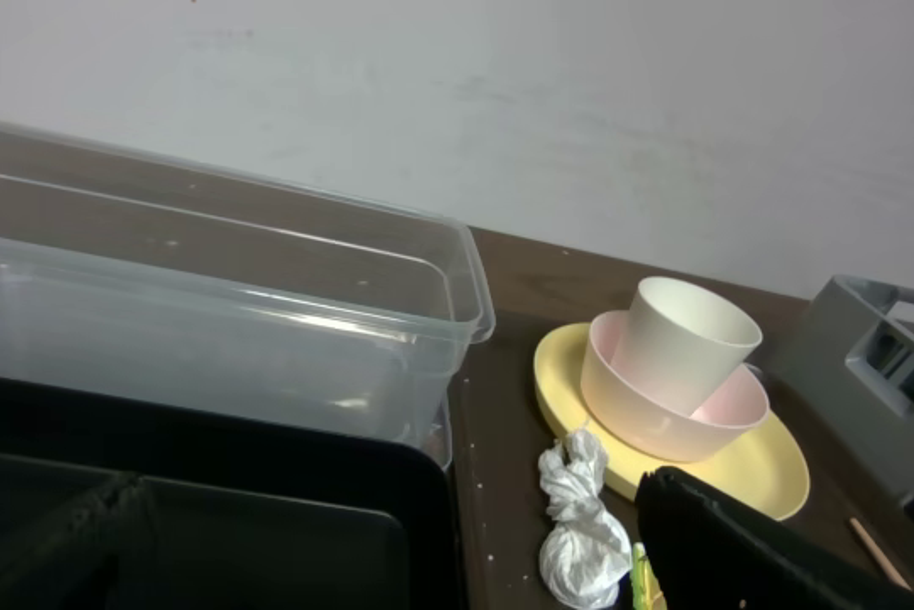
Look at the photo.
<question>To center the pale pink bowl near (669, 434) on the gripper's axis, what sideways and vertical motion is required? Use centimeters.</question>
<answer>right: 16.8 and down: 14.5</answer>
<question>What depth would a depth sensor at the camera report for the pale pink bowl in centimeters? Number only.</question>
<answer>33.4</answer>
